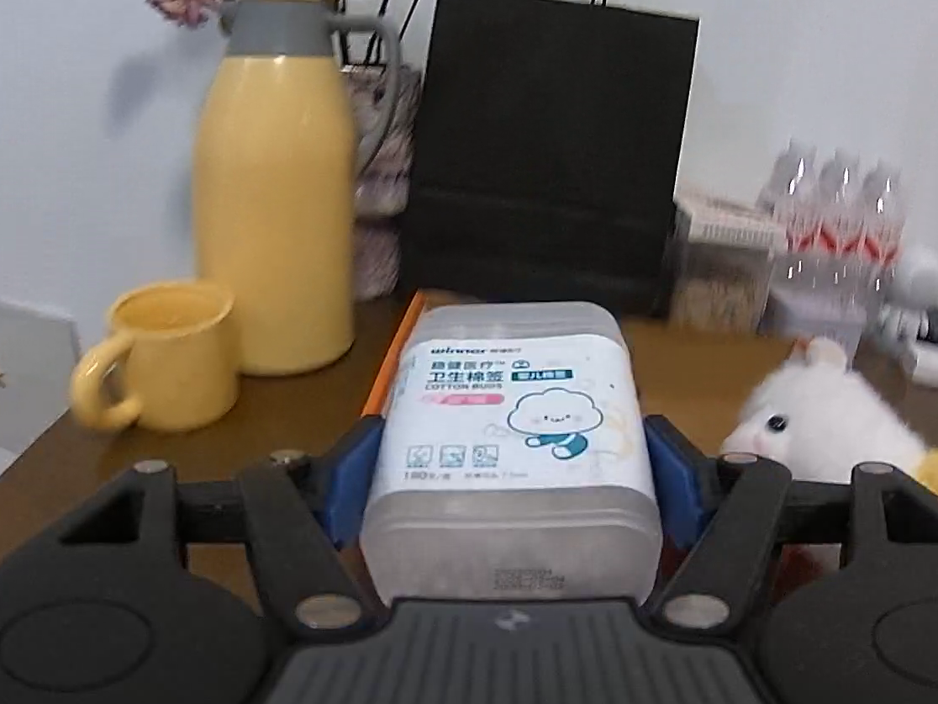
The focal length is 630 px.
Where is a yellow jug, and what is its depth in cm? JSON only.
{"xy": [277, 161], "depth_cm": 43.8}
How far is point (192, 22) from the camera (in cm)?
45.3
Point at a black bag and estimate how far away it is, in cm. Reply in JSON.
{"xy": [553, 108], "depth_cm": 58.1}
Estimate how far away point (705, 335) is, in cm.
50.9
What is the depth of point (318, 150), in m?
0.454
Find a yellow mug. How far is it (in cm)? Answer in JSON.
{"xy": [170, 343], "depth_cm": 37.3}
